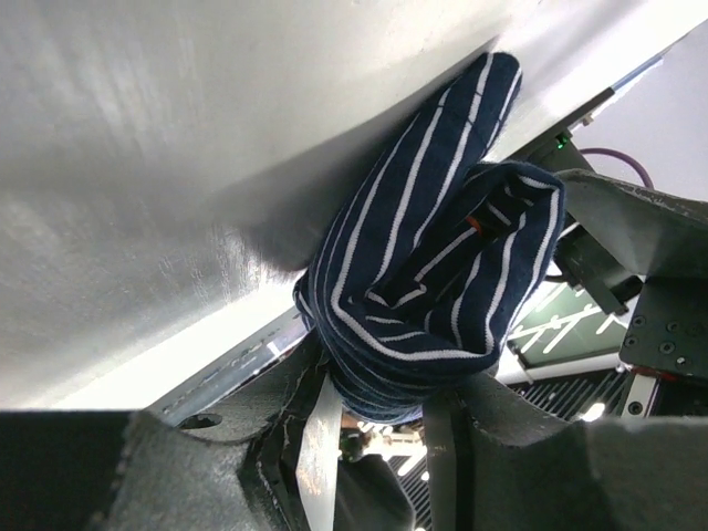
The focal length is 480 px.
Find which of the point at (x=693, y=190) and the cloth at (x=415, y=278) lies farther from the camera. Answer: point at (x=693, y=190)
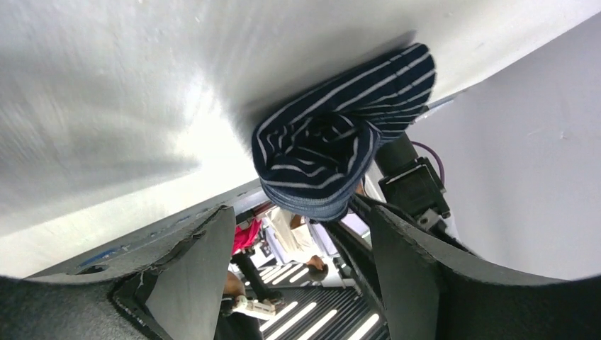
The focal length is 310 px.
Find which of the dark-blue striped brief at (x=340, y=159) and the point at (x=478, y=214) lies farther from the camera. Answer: point at (x=478, y=214)
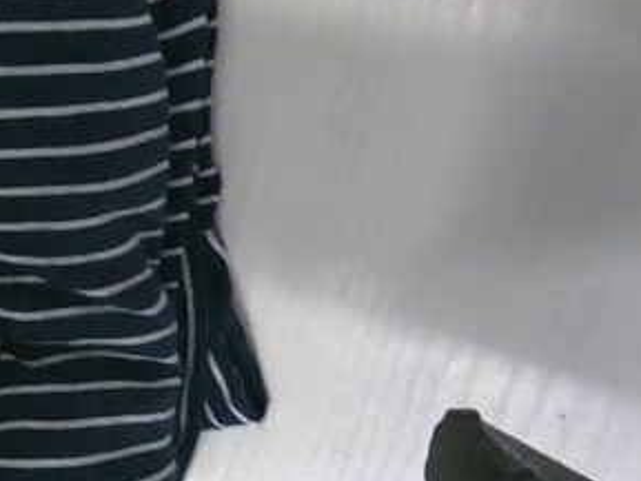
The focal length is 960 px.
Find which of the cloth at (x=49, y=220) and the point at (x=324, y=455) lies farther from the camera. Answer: point at (x=324, y=455)
